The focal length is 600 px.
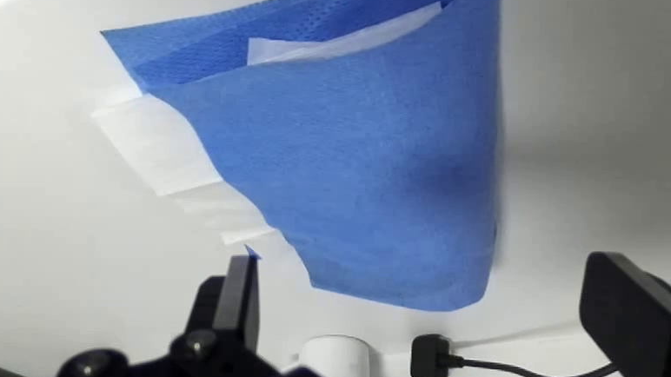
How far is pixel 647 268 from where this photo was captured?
20.33 inches

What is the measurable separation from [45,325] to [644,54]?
24.24 inches

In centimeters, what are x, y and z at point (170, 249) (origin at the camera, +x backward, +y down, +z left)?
(-49.3, 5.2, 13.9)

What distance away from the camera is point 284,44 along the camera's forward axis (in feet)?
0.988

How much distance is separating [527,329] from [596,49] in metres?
0.395

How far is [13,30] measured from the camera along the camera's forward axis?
29.8cm

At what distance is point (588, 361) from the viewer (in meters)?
0.634

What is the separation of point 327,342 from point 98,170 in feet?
1.145

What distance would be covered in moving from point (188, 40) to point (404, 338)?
0.462m

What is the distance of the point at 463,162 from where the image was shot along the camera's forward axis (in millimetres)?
348

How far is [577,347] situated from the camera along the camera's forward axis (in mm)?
641

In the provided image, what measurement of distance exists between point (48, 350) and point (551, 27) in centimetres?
67.3

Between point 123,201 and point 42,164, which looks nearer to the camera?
point 42,164

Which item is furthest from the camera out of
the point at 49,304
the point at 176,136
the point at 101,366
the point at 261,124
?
the point at 49,304

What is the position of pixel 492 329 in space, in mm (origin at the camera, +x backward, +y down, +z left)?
(-636, 150, -165)

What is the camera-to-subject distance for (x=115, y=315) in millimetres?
611

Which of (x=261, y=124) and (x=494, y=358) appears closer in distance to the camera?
(x=261, y=124)

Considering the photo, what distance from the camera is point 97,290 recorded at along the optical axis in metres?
0.561

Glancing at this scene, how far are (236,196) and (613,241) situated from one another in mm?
298

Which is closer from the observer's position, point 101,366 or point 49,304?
point 101,366

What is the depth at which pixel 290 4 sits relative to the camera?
284mm

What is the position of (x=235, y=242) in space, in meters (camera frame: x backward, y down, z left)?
(-0.478, 0.044, 0.081)

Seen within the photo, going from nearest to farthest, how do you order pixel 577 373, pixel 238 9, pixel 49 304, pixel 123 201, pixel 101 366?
pixel 101 366 < pixel 238 9 < pixel 123 201 < pixel 49 304 < pixel 577 373
